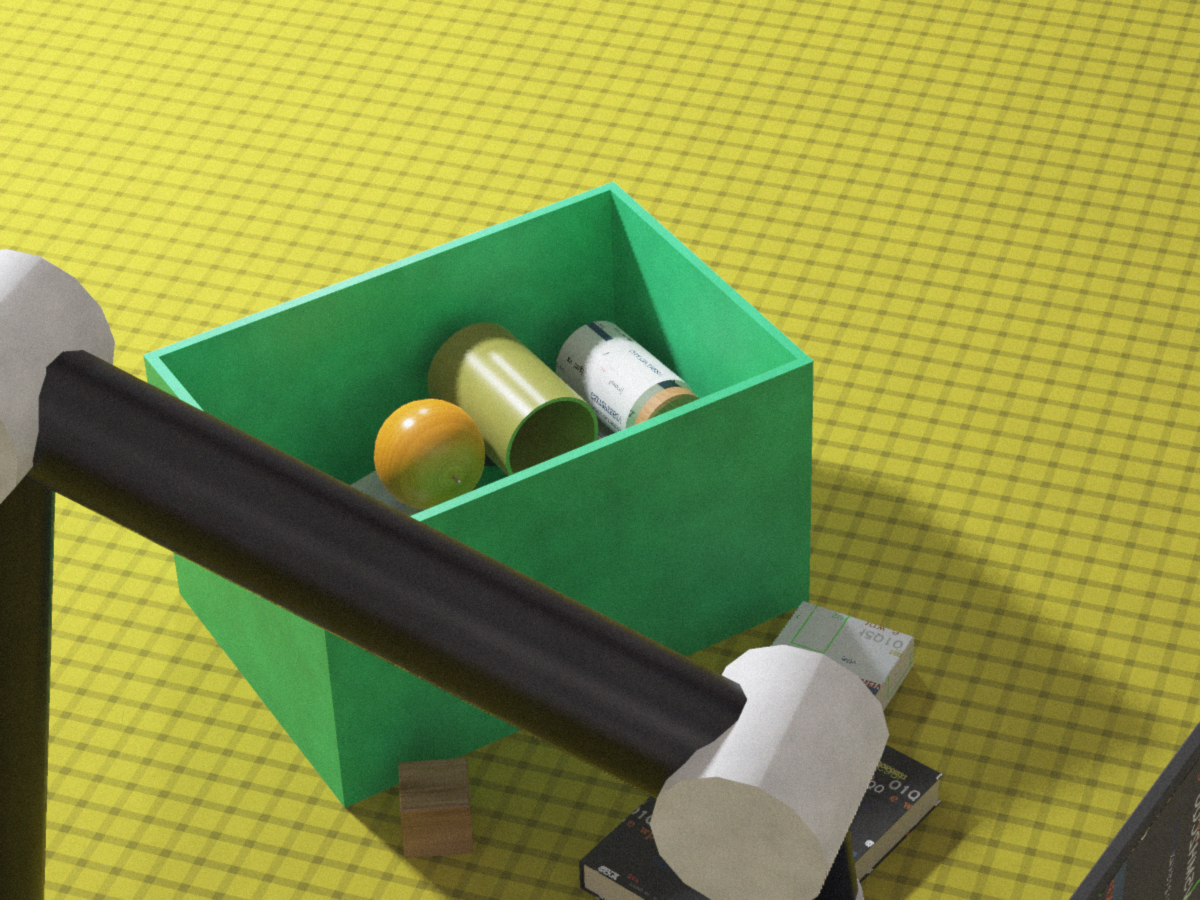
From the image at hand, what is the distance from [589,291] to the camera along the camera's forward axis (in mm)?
2335

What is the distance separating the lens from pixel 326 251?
8.595 ft

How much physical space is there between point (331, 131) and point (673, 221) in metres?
0.335

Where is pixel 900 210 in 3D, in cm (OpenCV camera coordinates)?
(25.4, -20.2, 264.2)

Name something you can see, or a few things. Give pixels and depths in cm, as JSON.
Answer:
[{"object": "cube", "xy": [435, 808], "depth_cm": 204.9}]

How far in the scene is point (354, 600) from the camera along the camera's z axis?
1.399 meters

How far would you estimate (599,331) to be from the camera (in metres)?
2.289

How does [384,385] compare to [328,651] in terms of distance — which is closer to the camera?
[328,651]

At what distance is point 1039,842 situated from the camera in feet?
6.796

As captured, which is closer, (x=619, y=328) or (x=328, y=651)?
(x=328, y=651)

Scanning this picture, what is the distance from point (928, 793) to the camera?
2083 mm

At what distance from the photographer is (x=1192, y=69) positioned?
2799mm

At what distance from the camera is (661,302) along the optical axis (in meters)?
2.282

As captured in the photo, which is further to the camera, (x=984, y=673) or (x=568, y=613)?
(x=984, y=673)

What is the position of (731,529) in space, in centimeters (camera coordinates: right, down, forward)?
(9.1, 5.5, 217.3)

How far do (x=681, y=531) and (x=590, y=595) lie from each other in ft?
0.254

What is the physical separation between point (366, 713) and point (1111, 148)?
97.2cm

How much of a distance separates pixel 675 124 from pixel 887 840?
891mm
